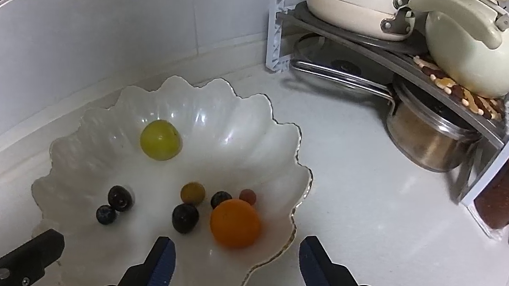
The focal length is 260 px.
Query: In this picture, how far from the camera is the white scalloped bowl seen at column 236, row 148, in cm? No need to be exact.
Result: 31 centimetres
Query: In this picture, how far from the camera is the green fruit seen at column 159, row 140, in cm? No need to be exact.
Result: 28 centimetres
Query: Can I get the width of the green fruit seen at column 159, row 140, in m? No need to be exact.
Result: 0.05 metres
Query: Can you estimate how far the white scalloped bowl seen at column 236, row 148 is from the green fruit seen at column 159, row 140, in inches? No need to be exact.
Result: 4 inches
